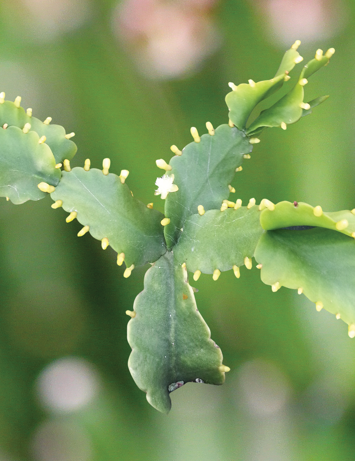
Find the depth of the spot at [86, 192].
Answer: about 25.3 cm
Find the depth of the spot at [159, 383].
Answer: about 25.6 cm
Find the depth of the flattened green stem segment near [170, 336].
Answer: about 25.8 cm
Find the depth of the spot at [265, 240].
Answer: about 22.9 cm
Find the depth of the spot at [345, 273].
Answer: about 22.6 cm
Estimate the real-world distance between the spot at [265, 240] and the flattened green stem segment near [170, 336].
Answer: about 6.6 cm
